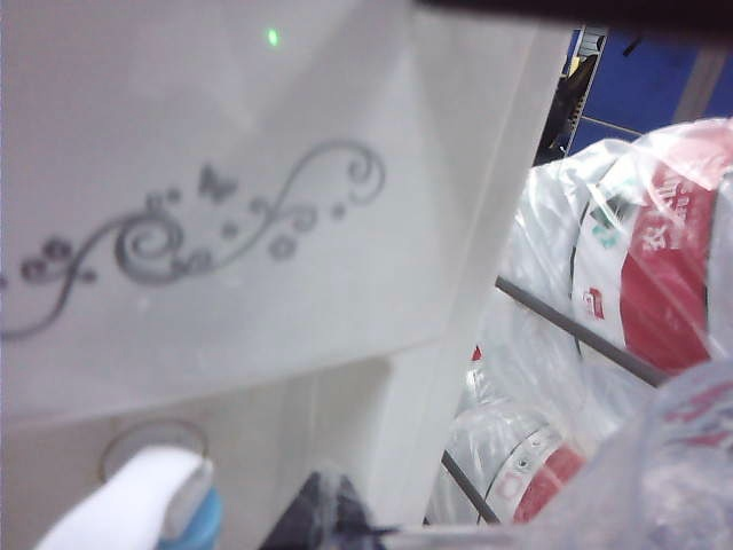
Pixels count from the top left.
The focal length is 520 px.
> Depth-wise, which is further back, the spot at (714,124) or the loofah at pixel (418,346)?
loofah not found
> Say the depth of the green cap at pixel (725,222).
no green cap in this image
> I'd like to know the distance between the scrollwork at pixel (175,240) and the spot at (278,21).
4.7 centimeters
